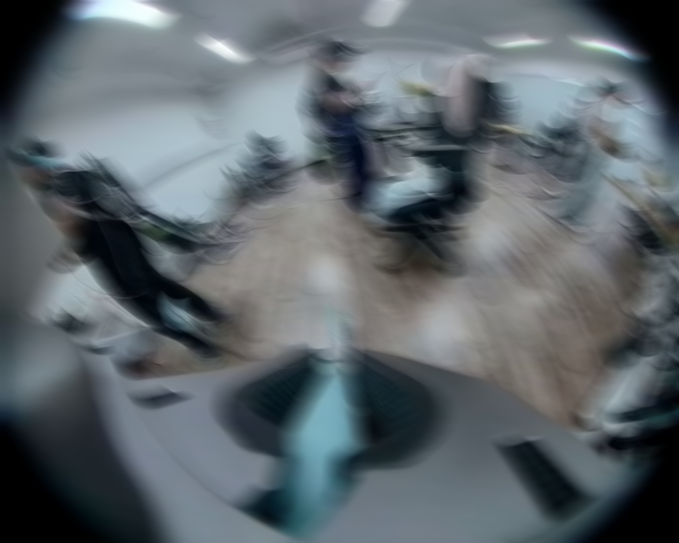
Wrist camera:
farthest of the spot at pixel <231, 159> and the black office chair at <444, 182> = The spot at pixel <231, 159>
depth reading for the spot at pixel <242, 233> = 2.106 meters
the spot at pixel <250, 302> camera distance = 1.197 meters
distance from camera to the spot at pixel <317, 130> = 1.106 meters
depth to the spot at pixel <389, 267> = 1.025 meters
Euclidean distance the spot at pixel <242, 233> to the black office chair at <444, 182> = 2.382 meters
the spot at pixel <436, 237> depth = 1.133 meters
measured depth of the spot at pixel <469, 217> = 1.178 meters
